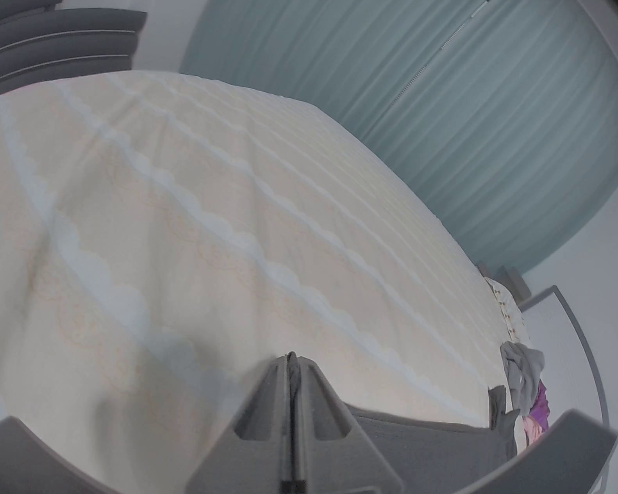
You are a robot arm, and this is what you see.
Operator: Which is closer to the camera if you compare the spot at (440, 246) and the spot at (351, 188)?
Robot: The spot at (351, 188)
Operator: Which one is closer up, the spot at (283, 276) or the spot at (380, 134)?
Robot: The spot at (283, 276)
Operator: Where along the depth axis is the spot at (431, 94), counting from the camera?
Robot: 940 mm
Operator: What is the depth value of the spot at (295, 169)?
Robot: 248 mm
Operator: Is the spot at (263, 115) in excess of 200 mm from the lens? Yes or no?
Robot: Yes
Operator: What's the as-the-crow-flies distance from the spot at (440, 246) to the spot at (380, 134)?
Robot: 924 mm
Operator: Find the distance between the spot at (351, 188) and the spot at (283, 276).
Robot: 254 mm
